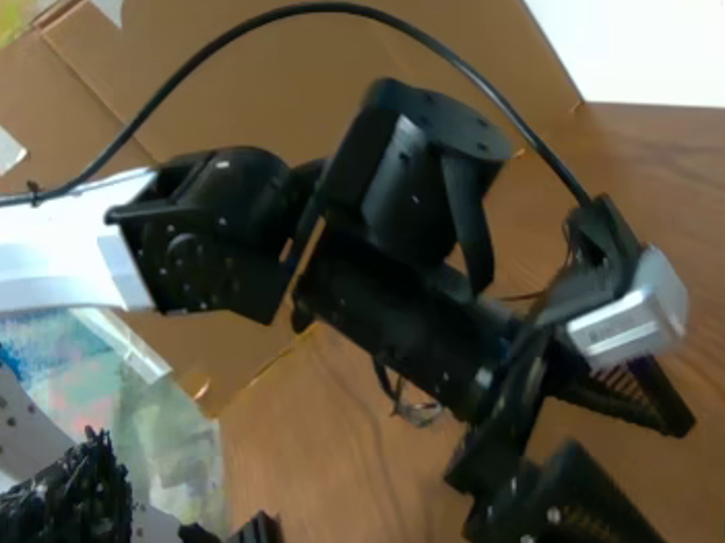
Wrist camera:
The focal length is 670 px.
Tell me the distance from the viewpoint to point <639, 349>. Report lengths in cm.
about 27.2 centimetres
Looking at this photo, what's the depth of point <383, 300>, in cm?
about 31.1 centimetres
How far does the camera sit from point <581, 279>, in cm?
about 27.9 centimetres
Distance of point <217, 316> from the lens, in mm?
about 1067 millimetres
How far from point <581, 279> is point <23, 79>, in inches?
about 34.6 inches
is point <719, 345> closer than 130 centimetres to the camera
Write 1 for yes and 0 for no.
1
